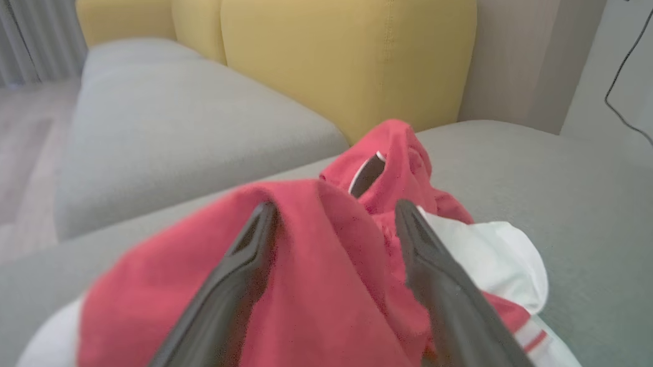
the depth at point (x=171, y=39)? 1903 mm
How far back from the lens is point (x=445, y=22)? 589 mm
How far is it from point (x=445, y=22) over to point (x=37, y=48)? 3188 mm
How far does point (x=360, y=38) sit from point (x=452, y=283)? 607 mm
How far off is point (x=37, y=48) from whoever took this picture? 2314 mm
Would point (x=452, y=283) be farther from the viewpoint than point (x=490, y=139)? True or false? False
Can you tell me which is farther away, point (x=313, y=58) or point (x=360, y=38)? Point (x=313, y=58)
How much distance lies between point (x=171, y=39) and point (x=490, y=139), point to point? 2073 mm
